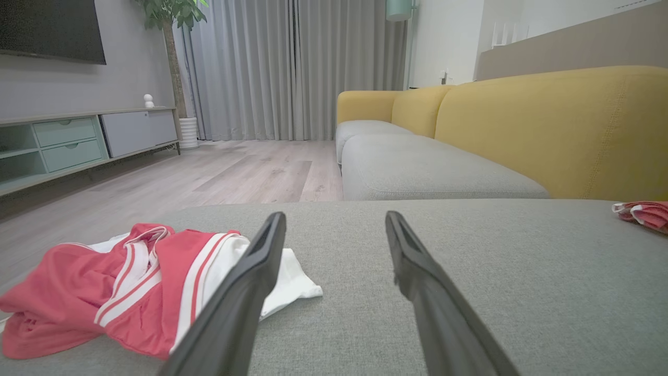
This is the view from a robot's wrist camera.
- In the actual world, the spot at pixel 407,61 is how far from the TV cabinet at 68,146?
- 3.53m
- What distance separates the TV cabinet at 68,146 from the camera?
- 1.52m
- What's the 3D distance the spot at pixel 302,114 to the spot at pixel 333,78?
- 0.64m
- Which is nearer to the camera, would you say: the spot at pixel 262,91 or the spot at pixel 373,218?
- the spot at pixel 373,218
